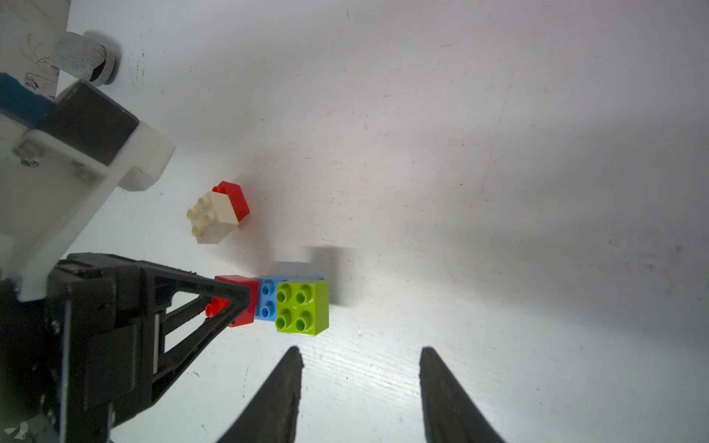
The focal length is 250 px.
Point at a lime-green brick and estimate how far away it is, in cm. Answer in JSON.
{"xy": [301, 296], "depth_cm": 17.4}
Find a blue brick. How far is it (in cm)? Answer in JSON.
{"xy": [269, 282], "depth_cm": 20.1}
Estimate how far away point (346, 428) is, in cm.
18.9
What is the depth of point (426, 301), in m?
0.172
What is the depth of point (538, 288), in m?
0.148
